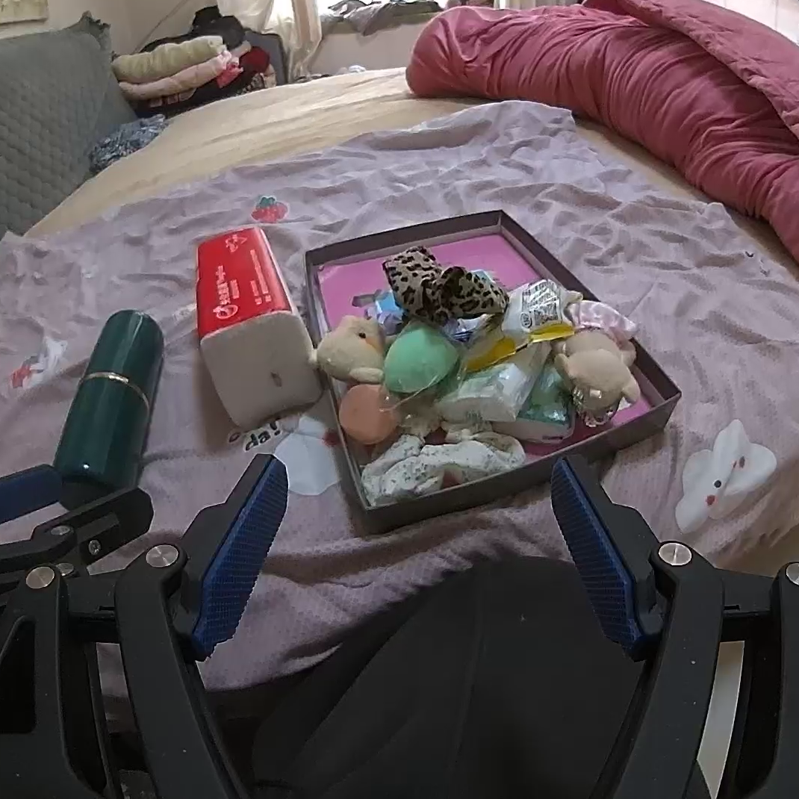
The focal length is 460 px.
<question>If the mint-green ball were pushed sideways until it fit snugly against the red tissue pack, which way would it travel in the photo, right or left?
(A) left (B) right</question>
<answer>A</answer>
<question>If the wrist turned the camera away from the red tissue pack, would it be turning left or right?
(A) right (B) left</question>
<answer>A</answer>
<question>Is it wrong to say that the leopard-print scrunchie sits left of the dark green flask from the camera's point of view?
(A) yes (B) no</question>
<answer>A</answer>
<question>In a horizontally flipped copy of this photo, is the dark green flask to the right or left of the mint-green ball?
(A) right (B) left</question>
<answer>A</answer>
